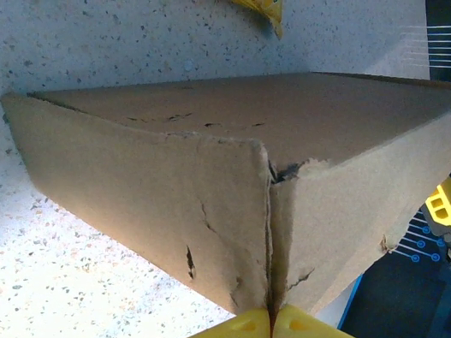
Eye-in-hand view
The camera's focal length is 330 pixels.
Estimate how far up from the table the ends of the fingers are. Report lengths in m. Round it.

To bring its tips level with the table, the hand must descend 0.16 meters.

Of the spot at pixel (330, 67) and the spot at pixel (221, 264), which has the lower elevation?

Of the spot at pixel (330, 67) and the spot at pixel (221, 264), the spot at pixel (330, 67) is lower.

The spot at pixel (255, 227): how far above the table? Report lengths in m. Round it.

Measured up from the table, the spot at pixel (255, 227) is at 0.15 meters.

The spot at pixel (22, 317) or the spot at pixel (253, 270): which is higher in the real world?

The one that's higher is the spot at pixel (253, 270).

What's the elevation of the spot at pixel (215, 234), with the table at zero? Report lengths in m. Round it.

Relative to the table, the height of the spot at pixel (215, 234) is 0.14 meters.

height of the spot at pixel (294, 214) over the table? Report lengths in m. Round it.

Relative to the table, the height of the spot at pixel (294, 214) is 0.16 meters.

